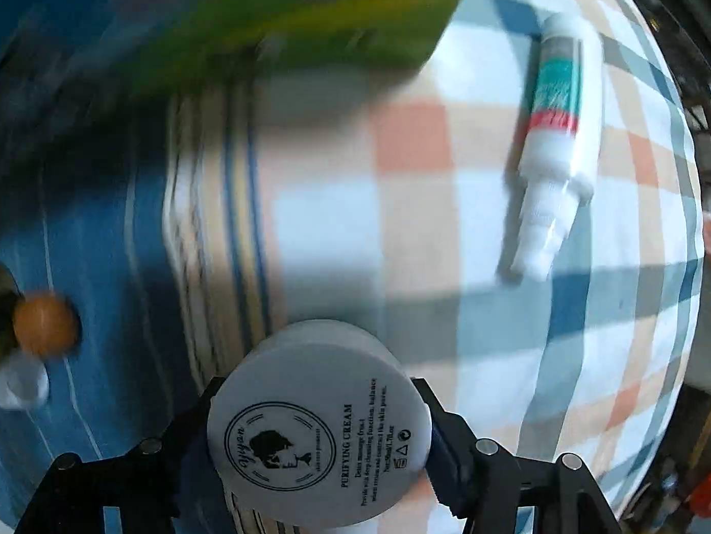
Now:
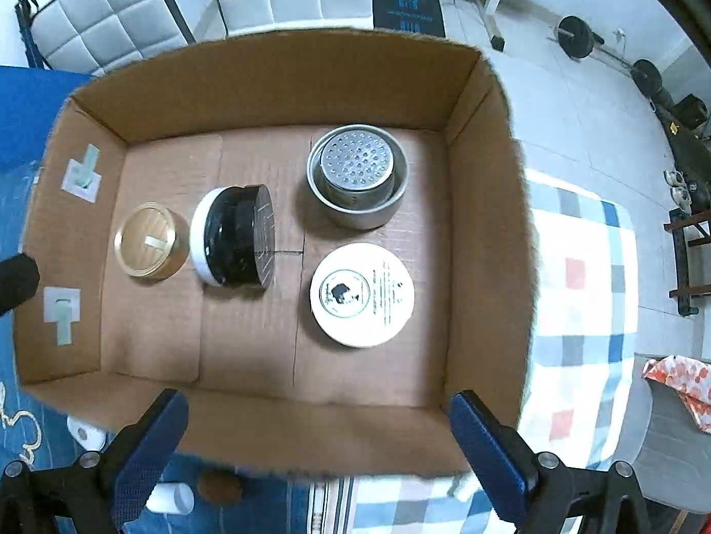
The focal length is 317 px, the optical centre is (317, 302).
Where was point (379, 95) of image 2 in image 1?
out of view
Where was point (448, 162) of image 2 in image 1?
out of view
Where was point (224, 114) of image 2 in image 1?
out of view
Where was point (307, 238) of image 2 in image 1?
out of view
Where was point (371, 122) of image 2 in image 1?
out of view
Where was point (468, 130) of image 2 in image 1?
out of view
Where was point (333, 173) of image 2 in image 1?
out of view
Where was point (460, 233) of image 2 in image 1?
out of view
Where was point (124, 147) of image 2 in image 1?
out of view
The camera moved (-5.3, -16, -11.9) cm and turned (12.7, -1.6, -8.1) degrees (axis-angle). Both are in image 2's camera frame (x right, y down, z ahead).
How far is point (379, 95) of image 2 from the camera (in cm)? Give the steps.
In image 1: out of view, so can't triangulate
Depth ≈ 20.6 cm
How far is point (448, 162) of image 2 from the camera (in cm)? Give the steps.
In image 1: out of view, so can't triangulate
Depth ≈ 23.8 cm
